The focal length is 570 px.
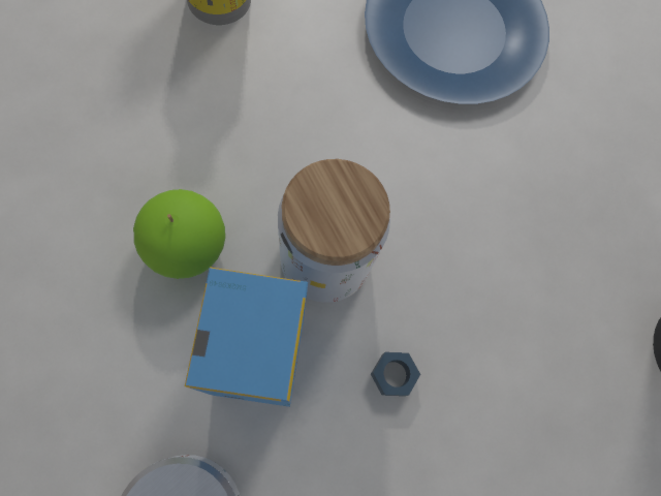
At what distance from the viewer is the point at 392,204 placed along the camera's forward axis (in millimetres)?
501

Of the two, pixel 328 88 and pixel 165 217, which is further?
pixel 328 88

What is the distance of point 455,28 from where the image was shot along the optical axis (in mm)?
553

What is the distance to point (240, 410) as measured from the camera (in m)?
0.44

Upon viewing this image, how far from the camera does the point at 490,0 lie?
565 mm

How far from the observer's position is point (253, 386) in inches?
13.04

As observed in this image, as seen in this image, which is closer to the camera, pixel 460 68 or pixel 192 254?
pixel 192 254

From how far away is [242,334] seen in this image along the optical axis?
1.113 feet

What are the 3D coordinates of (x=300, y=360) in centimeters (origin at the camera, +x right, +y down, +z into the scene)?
(-2.4, 8.9, 45.7)

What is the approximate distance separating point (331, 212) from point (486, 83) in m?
0.26

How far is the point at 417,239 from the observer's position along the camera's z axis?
49.3 cm

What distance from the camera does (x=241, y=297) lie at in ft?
1.13

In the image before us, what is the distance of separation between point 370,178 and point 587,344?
24.8 cm

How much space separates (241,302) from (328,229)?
2.76 inches

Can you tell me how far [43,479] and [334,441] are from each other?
0.704ft

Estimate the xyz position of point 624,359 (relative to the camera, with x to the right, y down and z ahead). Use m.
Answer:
(0.243, 0.092, 0.474)

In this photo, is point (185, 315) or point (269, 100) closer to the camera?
point (185, 315)
